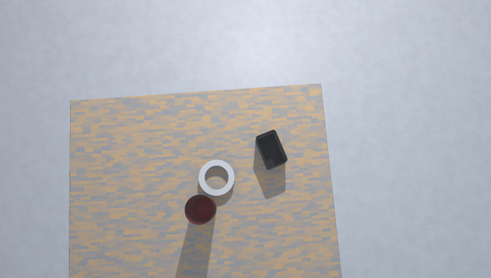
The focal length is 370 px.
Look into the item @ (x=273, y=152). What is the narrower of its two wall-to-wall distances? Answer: 2.5 inches.
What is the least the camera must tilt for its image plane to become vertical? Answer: 81°.
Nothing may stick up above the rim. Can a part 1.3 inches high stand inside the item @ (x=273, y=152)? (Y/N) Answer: Y.
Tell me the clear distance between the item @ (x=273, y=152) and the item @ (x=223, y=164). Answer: 4.0 inches.
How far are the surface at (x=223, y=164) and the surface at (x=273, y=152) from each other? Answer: 6.5 inches.
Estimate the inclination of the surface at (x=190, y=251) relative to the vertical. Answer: 90°.
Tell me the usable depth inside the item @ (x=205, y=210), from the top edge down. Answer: 4.9 inches.
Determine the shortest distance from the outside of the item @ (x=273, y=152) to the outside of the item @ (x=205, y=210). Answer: 7.7 inches.
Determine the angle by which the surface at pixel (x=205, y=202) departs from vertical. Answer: 90°.
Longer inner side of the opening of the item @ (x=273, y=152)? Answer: 4.1 inches.
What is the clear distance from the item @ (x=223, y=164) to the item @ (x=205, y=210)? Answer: 0.3 inches.
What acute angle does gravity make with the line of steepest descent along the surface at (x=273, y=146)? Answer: 90°.
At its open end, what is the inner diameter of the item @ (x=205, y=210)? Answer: 3.3 inches.
